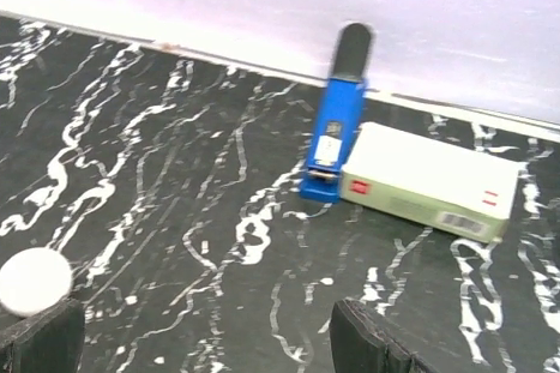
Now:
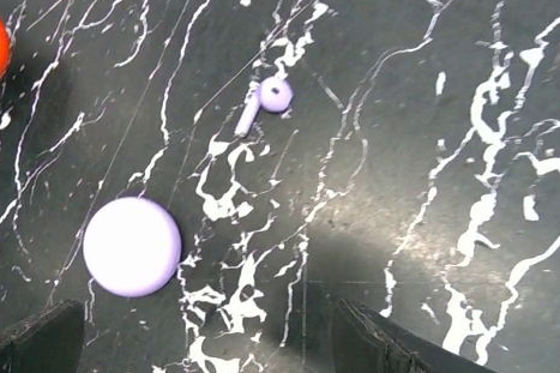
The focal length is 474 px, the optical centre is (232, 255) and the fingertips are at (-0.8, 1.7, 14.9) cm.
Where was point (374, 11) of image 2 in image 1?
[257, 367]
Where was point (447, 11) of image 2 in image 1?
[309, 367]
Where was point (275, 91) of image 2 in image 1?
out of view
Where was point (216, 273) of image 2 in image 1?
out of view
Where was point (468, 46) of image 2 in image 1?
out of view
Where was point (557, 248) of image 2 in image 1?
out of view
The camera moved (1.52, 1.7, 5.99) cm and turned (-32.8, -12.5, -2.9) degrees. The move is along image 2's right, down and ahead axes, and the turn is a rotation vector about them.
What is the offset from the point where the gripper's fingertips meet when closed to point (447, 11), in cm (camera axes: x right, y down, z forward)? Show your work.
Same point in image 1: (309, 367)
Lens distortion: small
Corrected for the turn = (309, 367) rotated by (32.8, 12.5, 2.9) degrees = (429, 92)
Shift in y = 92 − 11 = 81 px
Pixels from centre = 92 − 255 = -163 px
Depth = (focal length × move down − pixels from centre × move ahead) ÷ shift = (474 × 1.7 − (-163) × 5.99) ÷ 81 = (805.8 − (-976.37)) ÷ 81 = 1782.17 ÷ 81 = 22.0 cm
Right of the camera ≈ 10.2 cm
Down from the camera ≈ -11.5 cm
Offset = (right, down, depth) − fingertips = (10.2, -11.5, 22.0) − (-0.8, 1.7, 14.9) = (11.0, -13.2, 7.1) cm
If I closed now, would that point be between the fingertips? no
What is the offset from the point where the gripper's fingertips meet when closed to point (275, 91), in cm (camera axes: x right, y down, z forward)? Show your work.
Same point in image 1: out of view, so can't triangulate
Estimated depth ≈ 22.1 cm
Right of the camera = (x − centre x) × depth ÷ focal length = (275 − 232) × 22.1 ÷ 474 = 2.0 cm
Down from the camera = (y − centre y) × depth ÷ focal length = (91 − 255) × 22.1 ÷ 474 = -7.6 cm
Offset = (right, down, depth) − fingertips = (2.0, -7.6, 22.1) − (-0.8, 1.7, 14.9) = (2.8, -9.3, 7.2) cm
If I closed now, would that point be between the fingertips? no
